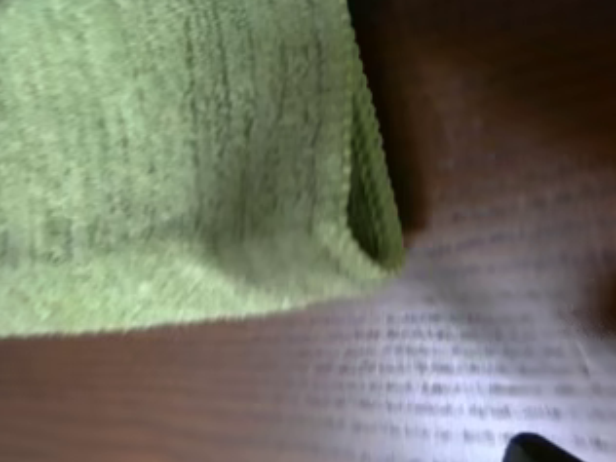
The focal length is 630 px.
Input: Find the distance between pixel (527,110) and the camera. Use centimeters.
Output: 11.2cm.
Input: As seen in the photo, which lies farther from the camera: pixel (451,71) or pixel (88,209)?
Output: Pixel (88,209).
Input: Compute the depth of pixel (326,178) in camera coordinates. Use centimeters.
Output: 12.7cm.
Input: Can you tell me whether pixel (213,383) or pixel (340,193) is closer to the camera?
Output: Pixel (340,193).
